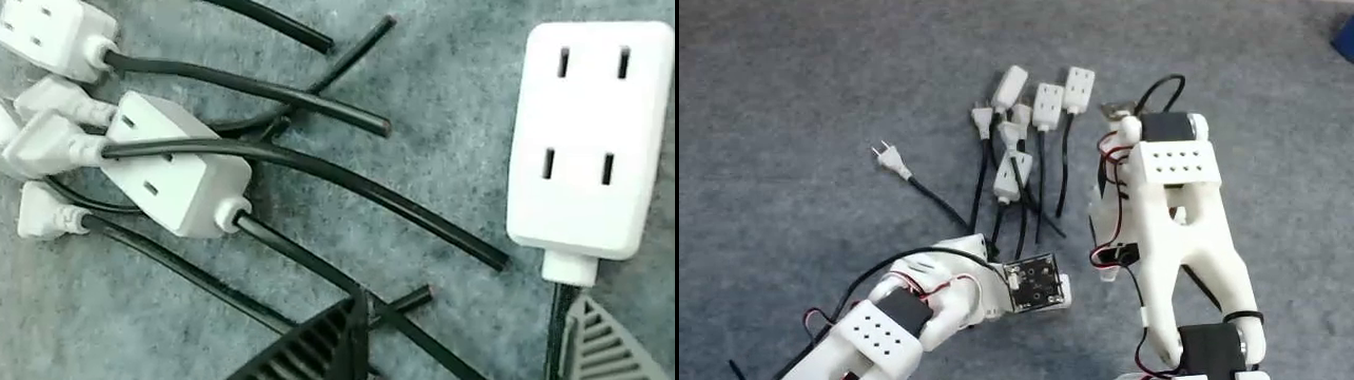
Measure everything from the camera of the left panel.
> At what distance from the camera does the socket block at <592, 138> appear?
The socket block at <592, 138> has a depth from the camera of 0.117 m.
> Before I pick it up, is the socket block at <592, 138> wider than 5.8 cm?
no
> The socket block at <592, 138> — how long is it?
In real life, the socket block at <592, 138> is about 0.057 m long.
